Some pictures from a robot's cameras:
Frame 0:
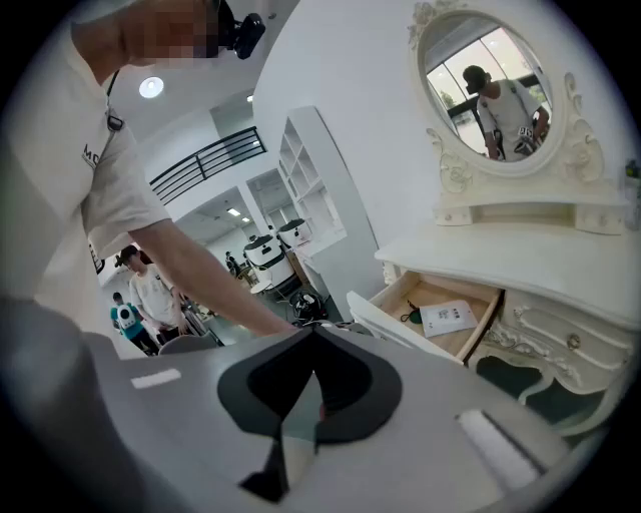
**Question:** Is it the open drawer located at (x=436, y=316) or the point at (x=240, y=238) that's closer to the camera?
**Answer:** open drawer located at (x=436, y=316)

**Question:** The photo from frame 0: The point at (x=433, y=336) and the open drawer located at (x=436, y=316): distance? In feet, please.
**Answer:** 0.2

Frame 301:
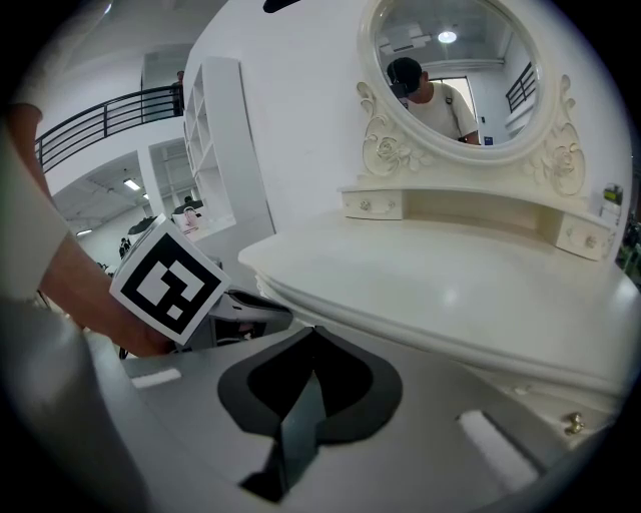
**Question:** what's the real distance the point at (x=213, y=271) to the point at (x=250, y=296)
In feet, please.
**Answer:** 0.3

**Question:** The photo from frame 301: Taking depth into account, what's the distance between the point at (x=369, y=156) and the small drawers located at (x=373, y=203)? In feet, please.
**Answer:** 0.6

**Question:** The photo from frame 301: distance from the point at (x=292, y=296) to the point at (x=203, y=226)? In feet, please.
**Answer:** 4.3

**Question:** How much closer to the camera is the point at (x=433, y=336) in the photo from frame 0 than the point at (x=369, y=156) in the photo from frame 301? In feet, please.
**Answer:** 0.3

